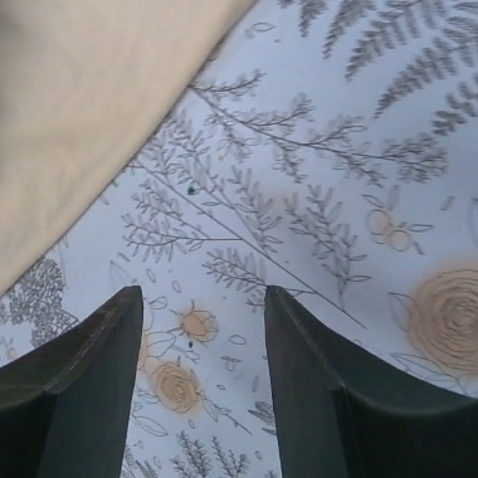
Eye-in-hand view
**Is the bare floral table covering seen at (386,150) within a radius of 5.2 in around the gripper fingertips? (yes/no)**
Yes

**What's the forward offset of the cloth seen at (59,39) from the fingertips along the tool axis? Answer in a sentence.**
Counting only the direction the gripper points, the cloth seen at (59,39) is ahead of the jaw tips by 6.0 in.

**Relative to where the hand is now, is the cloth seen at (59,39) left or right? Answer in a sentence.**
In the photo, the cloth seen at (59,39) is found to the left of the gripper.

